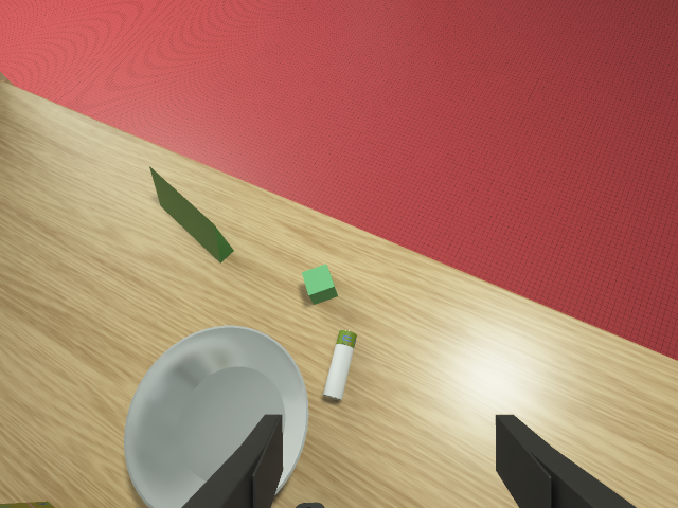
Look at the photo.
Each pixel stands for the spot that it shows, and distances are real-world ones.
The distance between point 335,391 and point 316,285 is 8.2 cm.
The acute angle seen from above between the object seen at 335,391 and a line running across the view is 76 deg.
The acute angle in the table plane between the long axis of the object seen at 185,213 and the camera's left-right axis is 44 deg.
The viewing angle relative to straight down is 28 deg.
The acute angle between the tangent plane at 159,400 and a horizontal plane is 52 deg.
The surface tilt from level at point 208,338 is 63 deg.
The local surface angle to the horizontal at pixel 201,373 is 45 deg.
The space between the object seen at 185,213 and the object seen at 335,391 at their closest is 12.7 cm.
